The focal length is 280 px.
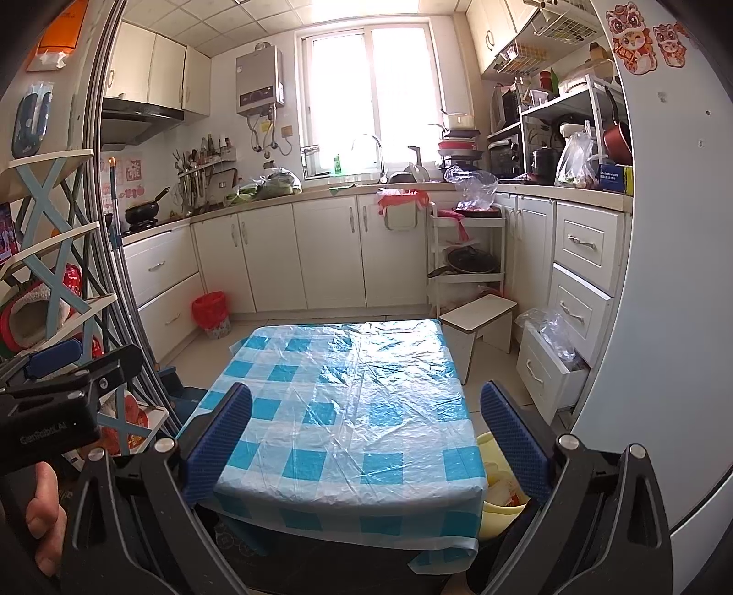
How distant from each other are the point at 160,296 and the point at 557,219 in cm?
187.1

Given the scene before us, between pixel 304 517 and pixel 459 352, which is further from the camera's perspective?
pixel 459 352

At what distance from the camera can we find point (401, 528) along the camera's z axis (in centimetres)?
28.4

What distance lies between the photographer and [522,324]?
2.819ft

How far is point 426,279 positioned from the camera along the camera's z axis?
1.574 metres

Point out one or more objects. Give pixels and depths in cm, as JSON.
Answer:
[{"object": "yellow basin", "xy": [492, 494], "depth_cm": 52.4}, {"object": "small white stool", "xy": [481, 320], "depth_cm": 104.2}, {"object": "faucet", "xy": [382, 164], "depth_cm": 171.9}]

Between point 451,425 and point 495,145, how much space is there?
1654 millimetres

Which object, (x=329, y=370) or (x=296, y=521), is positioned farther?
(x=329, y=370)

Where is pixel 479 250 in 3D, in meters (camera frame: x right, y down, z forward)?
(0.617, -0.306, 1.429)

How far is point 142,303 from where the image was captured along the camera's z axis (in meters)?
1.135

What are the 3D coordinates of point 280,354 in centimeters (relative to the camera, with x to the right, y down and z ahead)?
(-20.0, 11.0, 62.8)

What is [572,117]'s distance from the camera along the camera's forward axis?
2.649ft

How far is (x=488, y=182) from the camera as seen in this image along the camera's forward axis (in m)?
1.056

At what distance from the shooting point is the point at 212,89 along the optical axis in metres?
1.567

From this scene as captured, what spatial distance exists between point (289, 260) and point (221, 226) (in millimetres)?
502

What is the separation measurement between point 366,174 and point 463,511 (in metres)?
1.986

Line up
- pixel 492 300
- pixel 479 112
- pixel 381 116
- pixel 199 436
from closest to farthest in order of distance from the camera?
pixel 199 436, pixel 492 300, pixel 479 112, pixel 381 116

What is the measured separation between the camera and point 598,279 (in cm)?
56.3
